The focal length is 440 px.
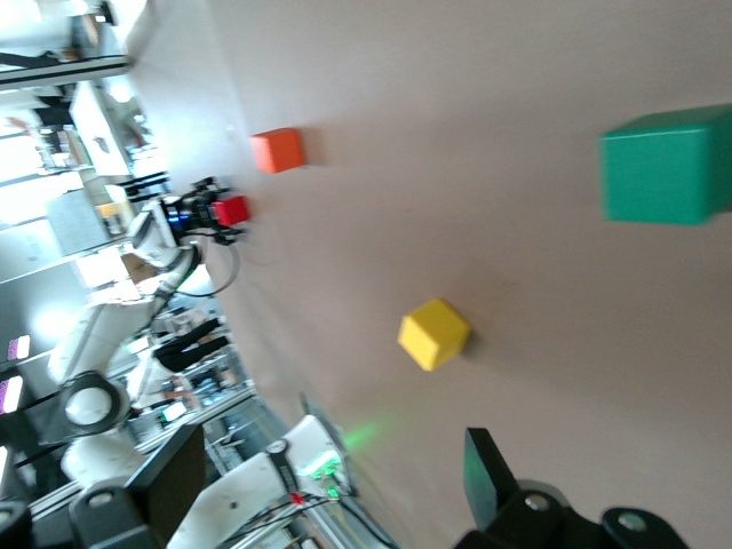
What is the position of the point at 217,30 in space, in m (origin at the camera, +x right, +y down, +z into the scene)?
(-0.235, -0.383, 0.683)

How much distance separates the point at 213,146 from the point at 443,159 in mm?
675

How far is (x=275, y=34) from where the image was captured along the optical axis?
1.812ft

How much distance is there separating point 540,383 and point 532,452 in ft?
0.326

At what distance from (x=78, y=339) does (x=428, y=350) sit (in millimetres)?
877

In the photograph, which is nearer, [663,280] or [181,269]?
[663,280]

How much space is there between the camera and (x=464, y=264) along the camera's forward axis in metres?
0.434

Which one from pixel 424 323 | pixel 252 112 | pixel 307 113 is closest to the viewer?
pixel 424 323

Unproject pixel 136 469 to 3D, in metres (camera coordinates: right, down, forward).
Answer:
(-0.485, 0.403, 0.915)

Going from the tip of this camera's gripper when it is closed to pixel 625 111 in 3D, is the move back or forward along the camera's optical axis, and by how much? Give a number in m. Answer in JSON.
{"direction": "forward", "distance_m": 0.099}

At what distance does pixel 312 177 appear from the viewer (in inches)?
24.41

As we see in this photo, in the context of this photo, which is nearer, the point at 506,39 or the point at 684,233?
the point at 684,233

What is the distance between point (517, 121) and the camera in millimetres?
325

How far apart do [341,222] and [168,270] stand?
649mm

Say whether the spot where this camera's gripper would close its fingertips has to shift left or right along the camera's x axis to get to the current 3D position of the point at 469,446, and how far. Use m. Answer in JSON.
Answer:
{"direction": "right", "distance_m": 0.043}

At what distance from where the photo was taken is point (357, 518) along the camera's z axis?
1.078 metres

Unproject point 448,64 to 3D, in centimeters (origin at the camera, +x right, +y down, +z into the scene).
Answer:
(6.4, -17.1, 35.5)

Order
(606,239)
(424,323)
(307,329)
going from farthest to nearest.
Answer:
(307,329) > (424,323) > (606,239)

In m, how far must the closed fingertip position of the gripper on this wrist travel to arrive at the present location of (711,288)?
0.245

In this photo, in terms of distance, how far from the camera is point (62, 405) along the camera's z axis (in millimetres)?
912

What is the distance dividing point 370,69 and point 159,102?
91.4cm

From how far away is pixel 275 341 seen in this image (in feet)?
3.718

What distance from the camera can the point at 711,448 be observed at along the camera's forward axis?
30.3cm

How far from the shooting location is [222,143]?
0.868 m

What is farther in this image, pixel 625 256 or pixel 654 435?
pixel 654 435

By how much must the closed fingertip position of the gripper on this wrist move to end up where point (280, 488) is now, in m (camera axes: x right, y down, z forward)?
(-0.188, 0.418, 0.826)

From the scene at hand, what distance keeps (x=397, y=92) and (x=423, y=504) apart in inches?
26.40
